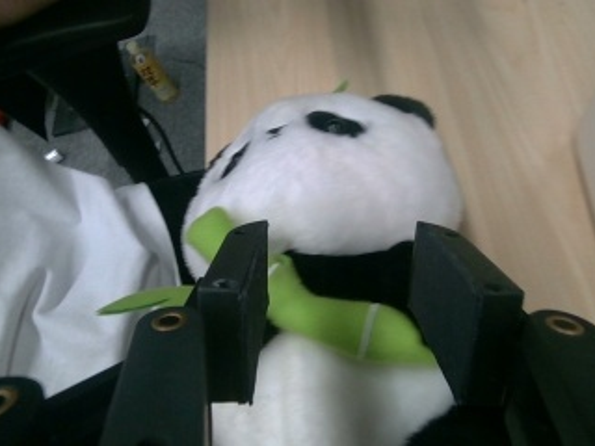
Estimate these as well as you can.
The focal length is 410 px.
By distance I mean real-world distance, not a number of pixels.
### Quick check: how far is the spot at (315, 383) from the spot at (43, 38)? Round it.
15 in.

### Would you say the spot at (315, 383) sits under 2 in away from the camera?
No.

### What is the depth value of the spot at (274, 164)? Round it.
6 in.

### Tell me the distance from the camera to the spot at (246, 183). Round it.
7 in.

